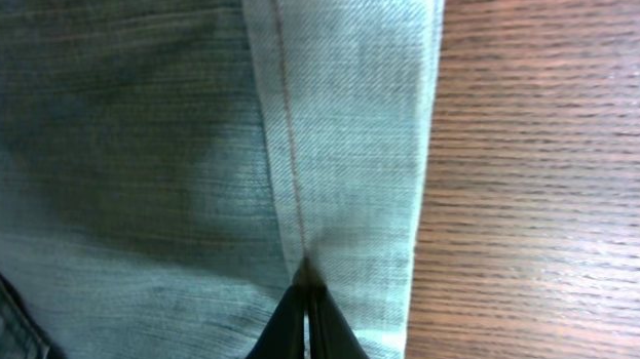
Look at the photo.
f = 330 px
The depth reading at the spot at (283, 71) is 7.8 centimetres.
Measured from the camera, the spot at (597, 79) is 6.8 centimetres away.
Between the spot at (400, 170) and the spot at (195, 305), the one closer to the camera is the spot at (400, 170).
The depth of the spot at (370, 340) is 10.6 centimetres.
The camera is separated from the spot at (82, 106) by 9.3 centimetres.
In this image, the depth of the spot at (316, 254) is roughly 9.6 centimetres.
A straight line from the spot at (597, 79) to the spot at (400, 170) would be 4.4 centimetres long.
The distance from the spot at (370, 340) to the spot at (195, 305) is 6.1 centimetres.
